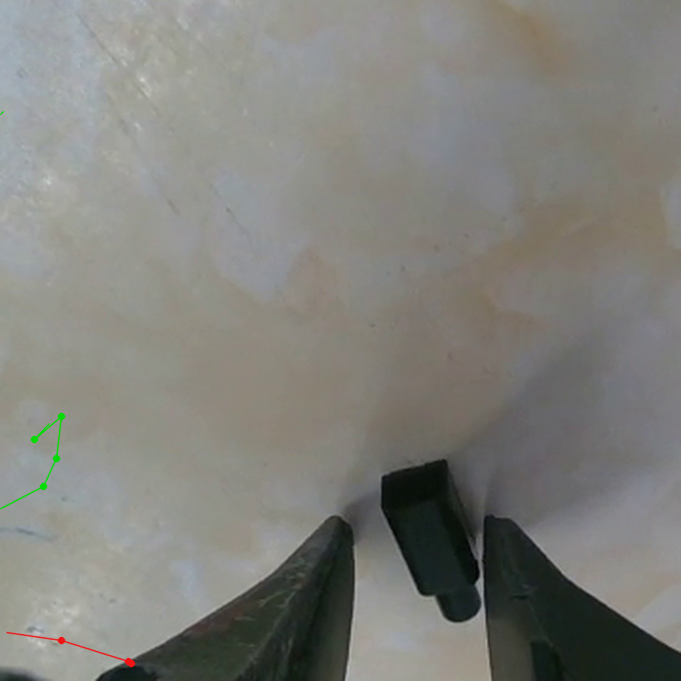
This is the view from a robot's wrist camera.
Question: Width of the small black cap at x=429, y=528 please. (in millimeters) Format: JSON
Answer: {"estimate_mm": 13}

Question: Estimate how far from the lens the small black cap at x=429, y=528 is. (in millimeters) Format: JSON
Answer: {"estimate_mm": 140}

